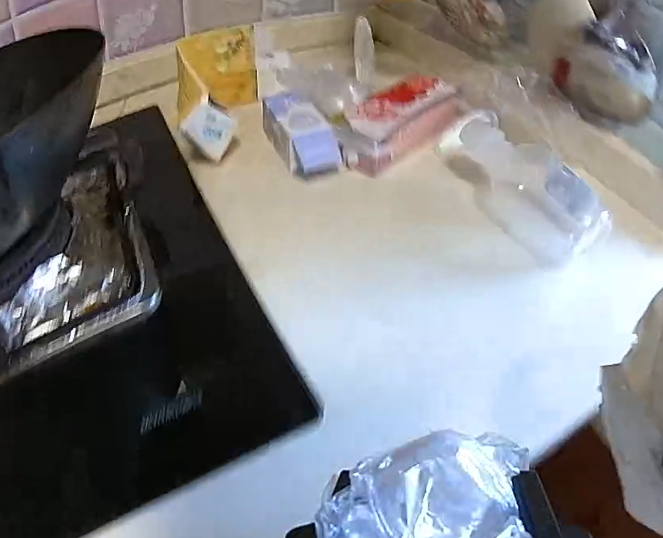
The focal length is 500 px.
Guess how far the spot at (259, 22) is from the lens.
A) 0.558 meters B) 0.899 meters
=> A) 0.558 meters
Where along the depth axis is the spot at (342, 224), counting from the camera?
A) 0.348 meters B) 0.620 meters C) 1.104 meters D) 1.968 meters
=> A) 0.348 meters
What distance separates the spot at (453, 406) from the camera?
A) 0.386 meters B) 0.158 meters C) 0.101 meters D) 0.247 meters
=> D) 0.247 meters
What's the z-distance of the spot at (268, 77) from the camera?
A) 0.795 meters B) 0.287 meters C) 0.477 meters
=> C) 0.477 meters
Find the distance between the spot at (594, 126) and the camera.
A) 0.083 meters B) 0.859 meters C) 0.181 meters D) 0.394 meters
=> D) 0.394 meters
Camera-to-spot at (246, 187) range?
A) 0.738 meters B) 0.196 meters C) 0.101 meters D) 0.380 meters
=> D) 0.380 meters
